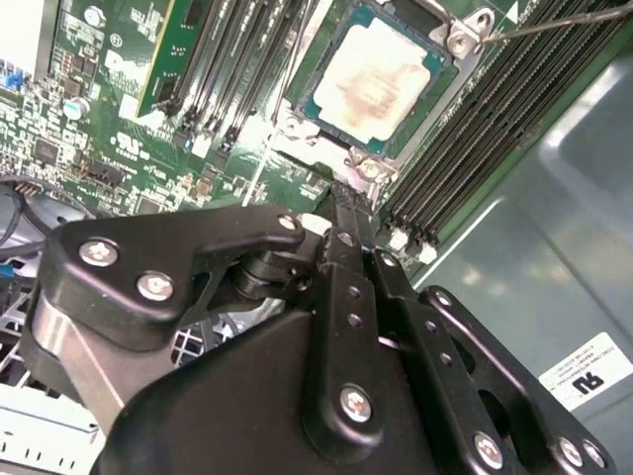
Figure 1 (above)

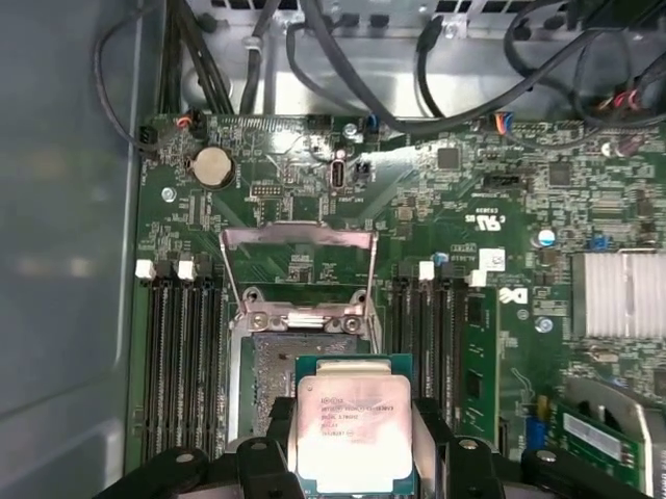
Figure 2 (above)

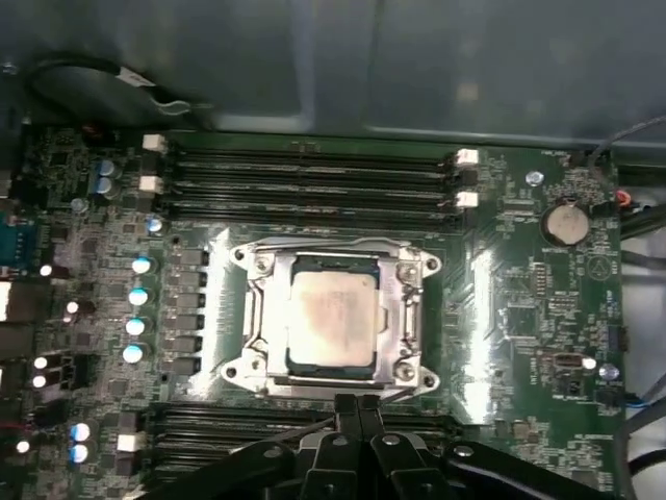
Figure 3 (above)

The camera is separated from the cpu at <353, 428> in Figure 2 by 153 millimetres.
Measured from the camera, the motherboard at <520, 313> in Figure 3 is 201 millimetres away.
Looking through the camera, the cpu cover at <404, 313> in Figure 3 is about 194 millimetres away.
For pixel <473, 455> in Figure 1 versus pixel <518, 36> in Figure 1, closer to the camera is pixel <473, 455> in Figure 1.
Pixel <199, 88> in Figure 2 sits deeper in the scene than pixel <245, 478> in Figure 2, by 142 millimetres.
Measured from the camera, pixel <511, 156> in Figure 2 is 215 millimetres away.
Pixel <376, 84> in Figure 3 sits 164 millimetres from the camera.
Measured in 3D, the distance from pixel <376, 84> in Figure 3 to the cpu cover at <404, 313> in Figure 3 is 101 millimetres.
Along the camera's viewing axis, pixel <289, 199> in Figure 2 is 215 millimetres out.
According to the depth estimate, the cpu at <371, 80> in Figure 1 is 177 millimetres from the camera.
